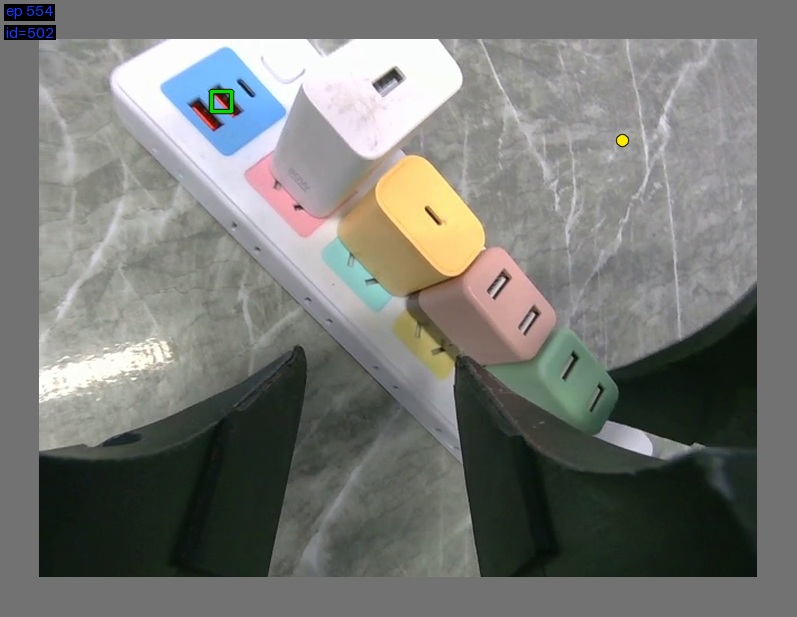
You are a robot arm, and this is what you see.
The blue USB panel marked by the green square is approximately 34 mm in width.
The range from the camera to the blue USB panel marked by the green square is 169 mm.
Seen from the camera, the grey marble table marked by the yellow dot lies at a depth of 316 mm.
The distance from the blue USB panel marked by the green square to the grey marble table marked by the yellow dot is 278 mm.
